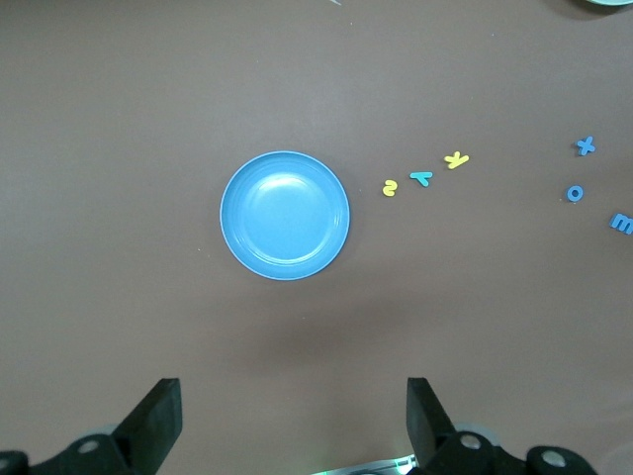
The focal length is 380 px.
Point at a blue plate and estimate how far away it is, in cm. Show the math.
Location: (284, 208)
Opposite edges: (221, 215), (349, 215)
Apparent span = 349 − 221 = 128 px
Real span ≈ 19.7 cm
Distance from the camera = focal length × real span / apparent span = 380 × 19.7 / 128 = 58.5 cm
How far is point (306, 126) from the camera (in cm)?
59.0
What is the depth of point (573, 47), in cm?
57.6
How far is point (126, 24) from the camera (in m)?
0.563
